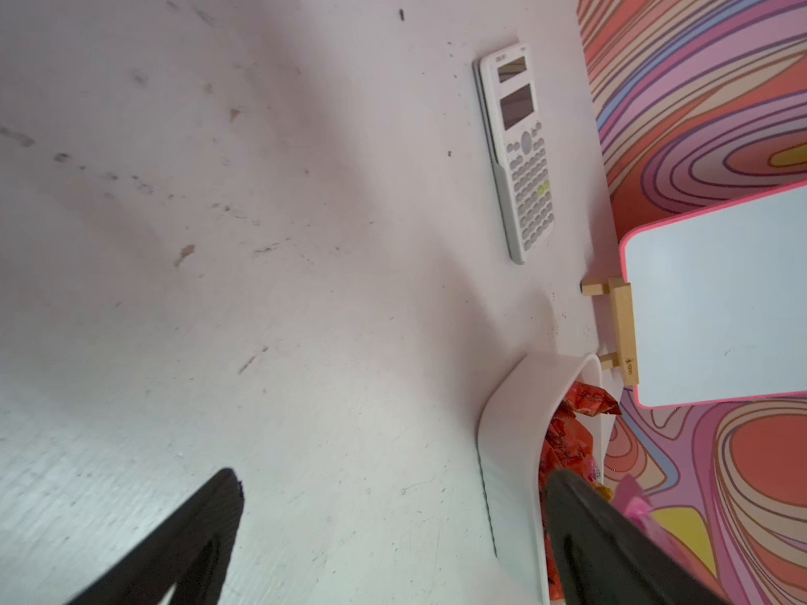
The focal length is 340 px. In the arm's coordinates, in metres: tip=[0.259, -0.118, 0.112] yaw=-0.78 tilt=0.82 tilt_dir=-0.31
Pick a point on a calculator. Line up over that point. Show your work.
Calculator: at (503, 70)
Going straight down, the gripper lands at: (248, 385)
Error right in the picture ≈ 0.208 m
Error up in the picture ≈ 0.197 m
Picture right, in the arm's axes = (cos(yaw), sin(yaw)) = (cos(-0.78), sin(-0.78)) = (0.711, -0.703)
Picture up, in the arm's axes = (-sin(yaw), cos(yaw)) = (0.703, 0.711)
Move = error right × picture right + error up × picture up = 0.208 × (0.711, -0.703) + 0.197 × (0.703, 0.711) = (0.286, -0.006) m
New position = tip + move = (0.259, -0.118) + (0.286, -0.006) = (0.545, -0.124) m
Length of the move = √(0.286² + (-0.006)²) = 0.286 m
Lined up before moving (within 0.02 m)? 0.286 ≥ 0.02, so no
